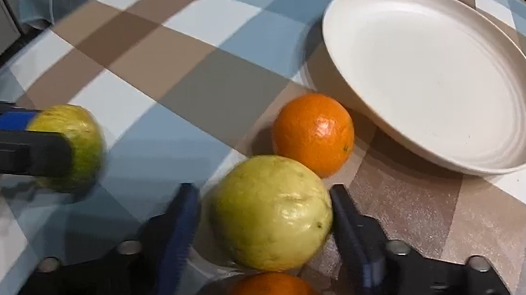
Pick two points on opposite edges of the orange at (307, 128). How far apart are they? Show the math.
Actual size ≈ 4.0 cm
Endpoints: (279, 113), (352, 151)
Size in the image = √((352 - 279)² + (151 - 113)²) = 82 px
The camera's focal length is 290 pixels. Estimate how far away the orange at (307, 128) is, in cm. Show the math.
Distance = focal length · actual size / size in the image = 290 · 4.0 / 82 = 14.1 cm
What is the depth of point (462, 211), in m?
0.139
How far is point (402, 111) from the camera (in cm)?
18.0
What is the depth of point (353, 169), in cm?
16.1
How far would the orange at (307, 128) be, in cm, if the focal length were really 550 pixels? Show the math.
Distance = focal length · actual size / size in the image = 550 · 4.0 / 82 = 26.8 cm
